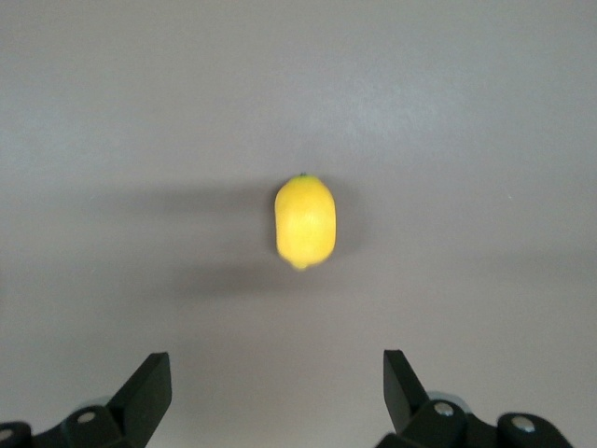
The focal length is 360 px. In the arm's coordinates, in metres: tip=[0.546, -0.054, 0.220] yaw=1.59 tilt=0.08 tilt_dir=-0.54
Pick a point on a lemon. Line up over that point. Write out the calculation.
Lemon: at (305, 207)
Where the gripper would land: (295, 256)
Offset right in the image ≈ 0.011 m
Offset up in the image ≈ 0.046 m
Image right, in the arm's axes = (cos(yaw), sin(yaw)) = (cos(1.59), sin(1.59)) = (-0.019, 1.000)
Image up, in the arm's axes = (-sin(yaw), cos(yaw)) = (-1.000, -0.019)
Move = offset right × image right + offset up × image up = 0.011 × (-0.019, 1.000) + 0.046 × (-1.000, -0.019) = (-0.046, 0.010) m
New position = tip + move = (0.546, -0.054) + (-0.046, 0.010) = (0.500, -0.044) m
Distance to move = √((-0.046)² + 0.010²) = 0.047 m
Lined up already (within 0.02 m)? 0.047 ≥ 0.02, so no
